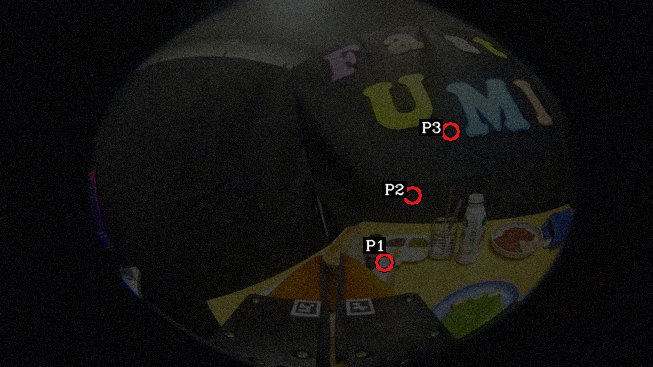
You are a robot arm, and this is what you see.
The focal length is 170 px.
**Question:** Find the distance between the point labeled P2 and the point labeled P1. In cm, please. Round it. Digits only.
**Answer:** 58

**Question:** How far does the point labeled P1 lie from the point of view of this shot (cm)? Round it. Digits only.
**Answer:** 19

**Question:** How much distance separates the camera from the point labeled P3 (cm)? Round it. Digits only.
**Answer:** 53

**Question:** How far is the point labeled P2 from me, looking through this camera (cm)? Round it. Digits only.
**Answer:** 68

